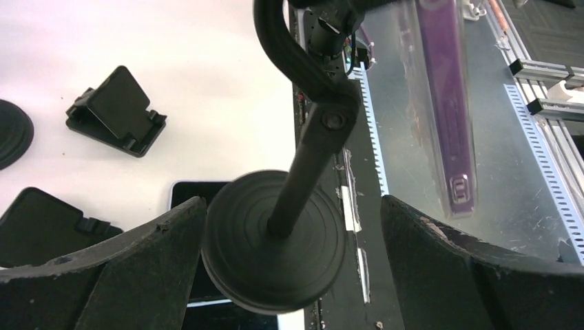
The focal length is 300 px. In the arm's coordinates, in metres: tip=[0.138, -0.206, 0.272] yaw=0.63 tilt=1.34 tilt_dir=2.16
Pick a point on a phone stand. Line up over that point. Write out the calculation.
Phone stand: at (275, 237)
Going straight down, the gripper lands at: (280, 229)
Error right in the image ≈ 0.000 m
Error up in the image ≈ -0.002 m
Image right, in the arm's axes = (cos(yaw), sin(yaw)) = (cos(0.63), sin(0.63)) = (0.808, 0.589)
Image up, in the arm's axes = (-sin(yaw), cos(yaw)) = (-0.589, 0.808)
Move = error right · image right + error up · image up = 0.000 · (0.808, 0.589) + (-0.002) · (-0.589, 0.808) = (0.001, -0.002) m
New position = tip + move = (0.138, -0.206) + (0.001, -0.002) = (0.139, -0.208) m
Distance to move = √(0.001² + (-0.002)²) = 0.002 m
Already lined up (within 0.02 m)? 0.002 < 0.02, so yes
